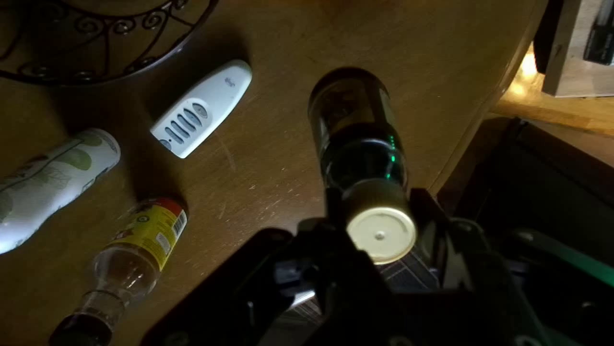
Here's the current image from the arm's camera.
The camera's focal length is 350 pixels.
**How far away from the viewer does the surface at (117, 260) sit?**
Depth: 33.4cm.

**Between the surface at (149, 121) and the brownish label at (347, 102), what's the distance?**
roughly 27.5cm

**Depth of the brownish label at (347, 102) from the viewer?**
22.3cm.

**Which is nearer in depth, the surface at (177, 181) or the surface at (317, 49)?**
The surface at (317, 49), by the look of it.

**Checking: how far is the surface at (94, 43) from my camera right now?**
35.6cm from the camera.

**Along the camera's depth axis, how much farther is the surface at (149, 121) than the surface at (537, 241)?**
Looks like 28.6cm.

